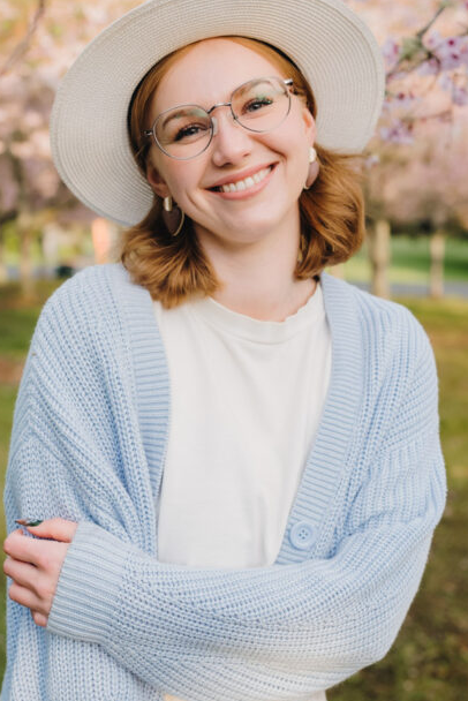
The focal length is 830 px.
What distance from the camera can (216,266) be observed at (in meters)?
1.71

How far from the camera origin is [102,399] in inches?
59.7

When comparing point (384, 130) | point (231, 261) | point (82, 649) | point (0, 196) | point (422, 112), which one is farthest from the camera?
point (0, 196)

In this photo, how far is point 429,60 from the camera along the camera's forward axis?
2349mm

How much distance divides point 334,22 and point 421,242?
38.6 m

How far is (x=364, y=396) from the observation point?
64.8 inches

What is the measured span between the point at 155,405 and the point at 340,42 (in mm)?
874

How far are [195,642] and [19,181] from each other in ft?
45.6

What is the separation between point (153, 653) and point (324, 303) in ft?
2.52

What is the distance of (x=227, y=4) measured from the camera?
1.57 meters

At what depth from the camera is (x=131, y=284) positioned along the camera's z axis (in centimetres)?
166

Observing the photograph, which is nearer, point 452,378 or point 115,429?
point 115,429

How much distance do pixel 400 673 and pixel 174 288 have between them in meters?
3.07

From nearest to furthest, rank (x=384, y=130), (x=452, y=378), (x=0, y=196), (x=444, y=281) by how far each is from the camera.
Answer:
(x=384, y=130)
(x=452, y=378)
(x=0, y=196)
(x=444, y=281)

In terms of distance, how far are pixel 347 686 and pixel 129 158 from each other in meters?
3.03

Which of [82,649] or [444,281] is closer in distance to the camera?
[82,649]

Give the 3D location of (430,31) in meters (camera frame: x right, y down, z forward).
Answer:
(0.60, -0.97, 2.50)

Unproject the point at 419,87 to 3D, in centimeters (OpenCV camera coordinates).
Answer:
(57, -81, 254)

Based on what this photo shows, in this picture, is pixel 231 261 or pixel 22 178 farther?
pixel 22 178

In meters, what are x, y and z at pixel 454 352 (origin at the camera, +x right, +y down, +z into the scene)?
(3.11, 0.01, 12.04)

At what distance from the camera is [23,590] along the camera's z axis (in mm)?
1475

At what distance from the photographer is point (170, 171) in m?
1.63

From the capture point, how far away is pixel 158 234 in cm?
182
